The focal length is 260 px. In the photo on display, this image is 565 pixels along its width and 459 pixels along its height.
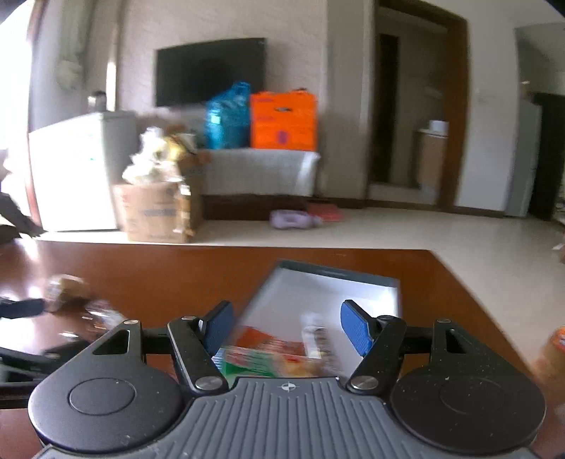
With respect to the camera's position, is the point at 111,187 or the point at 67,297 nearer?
the point at 67,297

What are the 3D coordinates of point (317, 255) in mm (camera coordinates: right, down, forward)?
(51, 27, 478)

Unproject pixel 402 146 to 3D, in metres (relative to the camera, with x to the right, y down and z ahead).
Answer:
(1.515, -1.267, 3.147)

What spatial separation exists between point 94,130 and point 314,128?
57.84 inches

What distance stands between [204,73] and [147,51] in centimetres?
67.5

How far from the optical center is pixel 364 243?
1578 mm

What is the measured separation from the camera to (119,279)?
373 millimetres

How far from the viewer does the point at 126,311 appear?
1.009 feet

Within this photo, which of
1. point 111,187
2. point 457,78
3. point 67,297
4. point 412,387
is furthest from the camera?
point 457,78

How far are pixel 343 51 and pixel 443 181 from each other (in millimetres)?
1600

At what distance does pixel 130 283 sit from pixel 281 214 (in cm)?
139.1

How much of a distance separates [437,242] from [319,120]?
127.8 cm

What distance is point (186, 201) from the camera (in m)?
1.345

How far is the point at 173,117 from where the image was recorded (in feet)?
6.161

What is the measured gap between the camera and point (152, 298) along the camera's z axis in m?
0.340

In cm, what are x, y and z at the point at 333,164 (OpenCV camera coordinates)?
(35.8, -62.4, 206.4)

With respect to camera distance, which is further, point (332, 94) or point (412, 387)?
point (332, 94)

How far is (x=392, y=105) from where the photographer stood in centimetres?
293.5

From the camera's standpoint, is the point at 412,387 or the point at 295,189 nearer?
the point at 412,387

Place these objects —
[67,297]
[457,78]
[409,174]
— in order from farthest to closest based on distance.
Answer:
[409,174] > [457,78] > [67,297]

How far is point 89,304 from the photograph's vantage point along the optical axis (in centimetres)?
30.5

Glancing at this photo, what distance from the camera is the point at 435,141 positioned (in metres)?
2.587

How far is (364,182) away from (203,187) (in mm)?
1293
